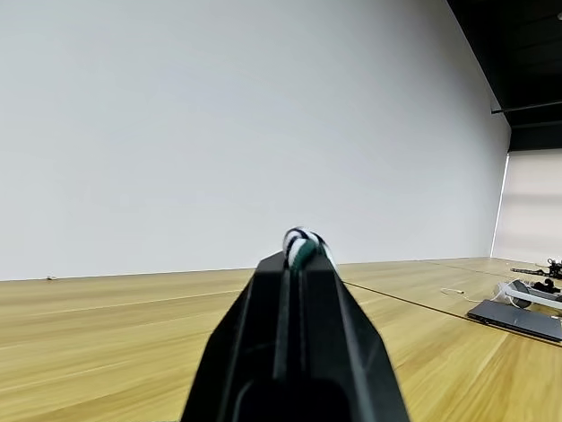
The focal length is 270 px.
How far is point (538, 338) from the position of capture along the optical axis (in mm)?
581

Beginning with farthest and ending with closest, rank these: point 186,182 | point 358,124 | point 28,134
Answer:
point 358,124 → point 186,182 → point 28,134

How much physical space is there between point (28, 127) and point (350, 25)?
112.5 cm

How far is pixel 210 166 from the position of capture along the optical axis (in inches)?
33.00

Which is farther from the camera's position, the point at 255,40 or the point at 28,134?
the point at 255,40

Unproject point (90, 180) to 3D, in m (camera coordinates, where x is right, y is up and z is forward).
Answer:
(-0.449, 0.071, 0.658)

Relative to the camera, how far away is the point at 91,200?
0.663 metres

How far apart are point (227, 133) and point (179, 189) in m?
0.227

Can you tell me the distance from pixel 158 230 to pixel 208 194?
17.7cm

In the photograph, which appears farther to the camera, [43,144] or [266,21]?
[266,21]

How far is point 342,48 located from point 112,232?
41.76 inches

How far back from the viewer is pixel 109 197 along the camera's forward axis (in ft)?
2.252

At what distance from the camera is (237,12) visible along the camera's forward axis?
0.857m

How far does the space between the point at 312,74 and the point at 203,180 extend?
58.4cm

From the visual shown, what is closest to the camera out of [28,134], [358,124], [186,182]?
[28,134]

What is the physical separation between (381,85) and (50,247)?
1.361 meters

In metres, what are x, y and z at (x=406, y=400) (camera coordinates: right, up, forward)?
(0.166, -0.251, 0.340)

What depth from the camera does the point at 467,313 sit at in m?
0.716

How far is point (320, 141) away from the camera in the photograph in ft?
3.593

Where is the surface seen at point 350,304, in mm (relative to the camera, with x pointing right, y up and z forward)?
(17, -23, 66)

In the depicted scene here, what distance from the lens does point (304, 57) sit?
1.016 metres

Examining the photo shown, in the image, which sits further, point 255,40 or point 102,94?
point 255,40

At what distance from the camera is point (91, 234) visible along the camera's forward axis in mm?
668
